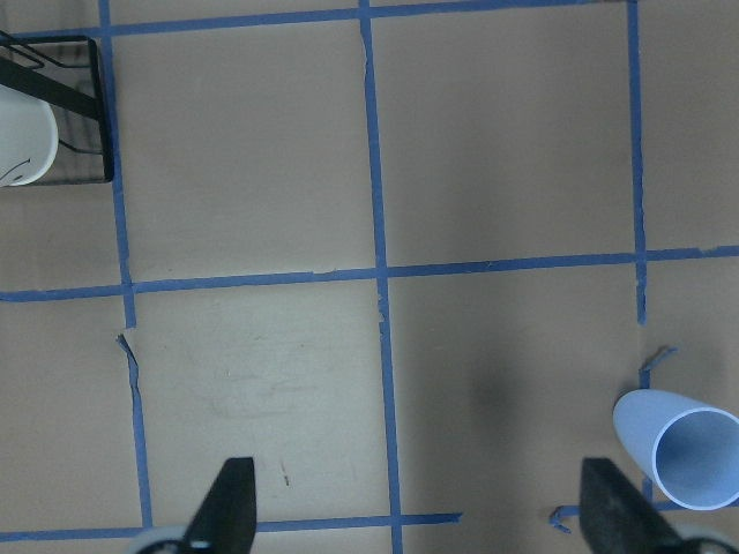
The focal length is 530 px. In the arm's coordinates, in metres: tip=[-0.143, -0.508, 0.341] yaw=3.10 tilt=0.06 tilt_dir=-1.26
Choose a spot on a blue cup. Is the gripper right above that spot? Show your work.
Blue cup: at (681, 439)
Where the gripper would land: (394, 323)
Gap right in the picture ≈ 0.260 m
Gap up in the picture ≈ -0.106 m
Picture right, in the arm's axes = (cos(yaw), sin(yaw)) = (cos(3.10), sin(3.10)) = (-0.999, 0.042)
Picture up, in the arm's axes = (-sin(yaw), cos(yaw)) = (-0.042, -0.999)
Move = gap right × picture right + gap up × picture up = 0.260 × (-0.999, 0.042) + (-0.106) × (-0.042, -0.999) = (-0.255, 0.117) m
New position = tip + move = (-0.143, -0.508) + (-0.255, 0.117) = (-0.398, -0.391) m
Length of the move = √((-0.255)² + 0.117²) = 0.281 m
Lined up (within 0.02 m)? 0.281 ≥ 0.02, so no
